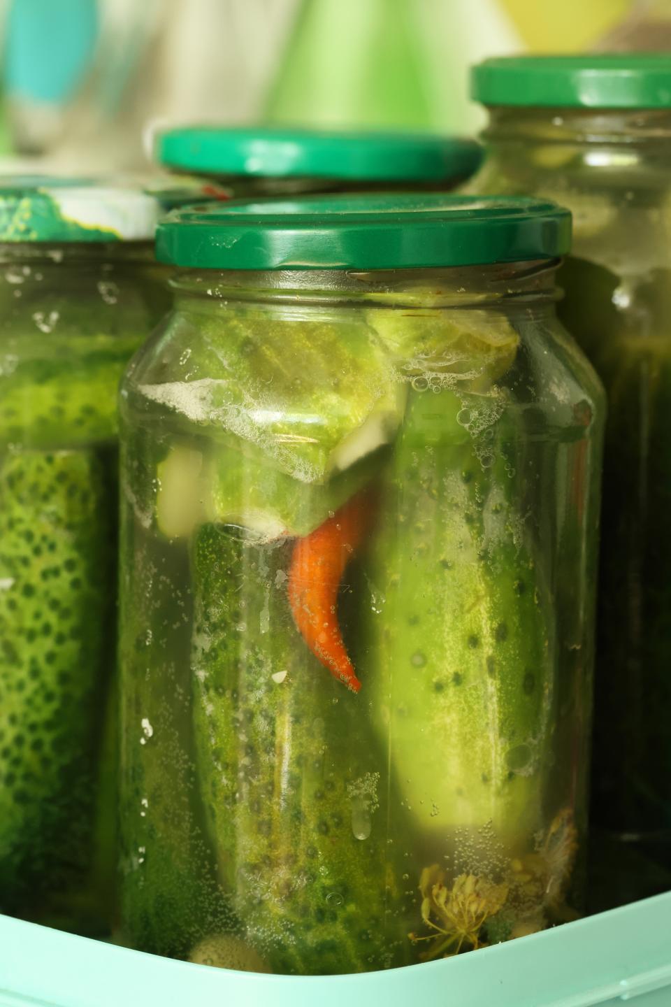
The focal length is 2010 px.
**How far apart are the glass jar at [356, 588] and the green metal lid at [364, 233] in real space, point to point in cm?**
Approximately 7.4 cm

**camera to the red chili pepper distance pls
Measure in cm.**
Approximately 41.8 cm

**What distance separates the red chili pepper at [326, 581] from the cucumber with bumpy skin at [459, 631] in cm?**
Approximately 3.1 cm

